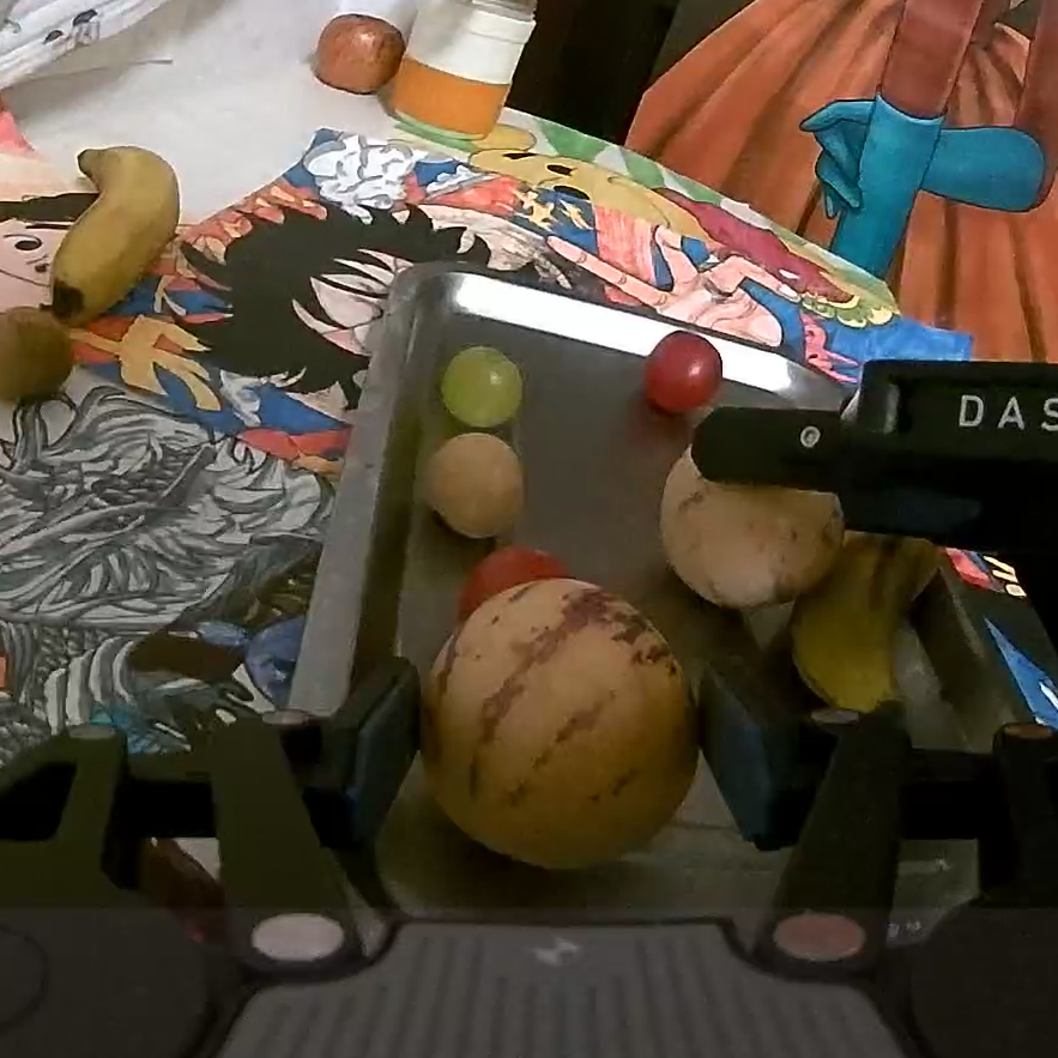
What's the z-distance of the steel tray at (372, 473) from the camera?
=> About 22.9 centimetres.
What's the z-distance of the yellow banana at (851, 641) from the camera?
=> About 22.2 centimetres.
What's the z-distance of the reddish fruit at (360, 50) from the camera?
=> About 57.8 centimetres.
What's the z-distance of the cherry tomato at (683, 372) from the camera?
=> About 33.0 centimetres.
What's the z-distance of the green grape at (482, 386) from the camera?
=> About 28.1 centimetres.
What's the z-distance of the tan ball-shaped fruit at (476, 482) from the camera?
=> About 23.4 centimetres.
